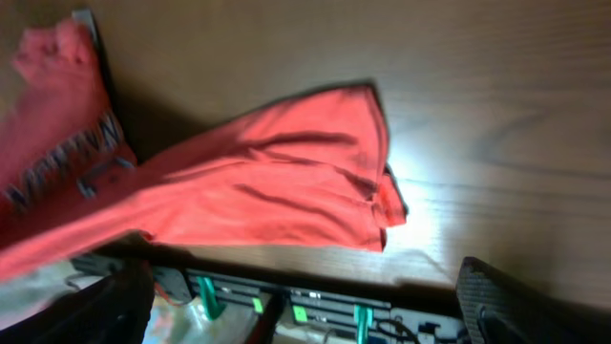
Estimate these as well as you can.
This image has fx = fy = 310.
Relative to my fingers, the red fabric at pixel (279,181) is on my left.
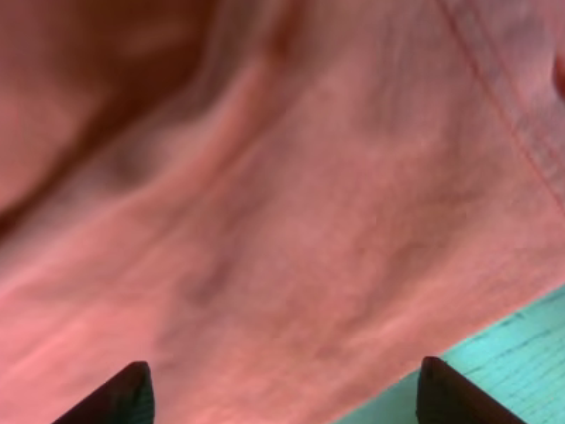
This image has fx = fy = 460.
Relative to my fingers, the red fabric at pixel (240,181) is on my left.
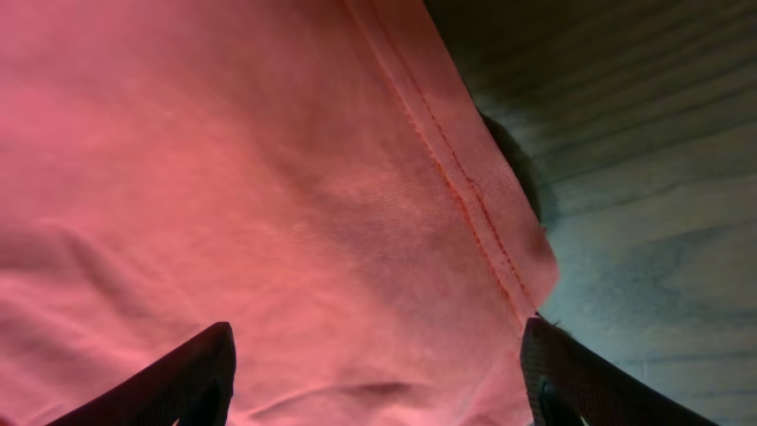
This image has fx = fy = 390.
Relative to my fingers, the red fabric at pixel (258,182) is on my left.
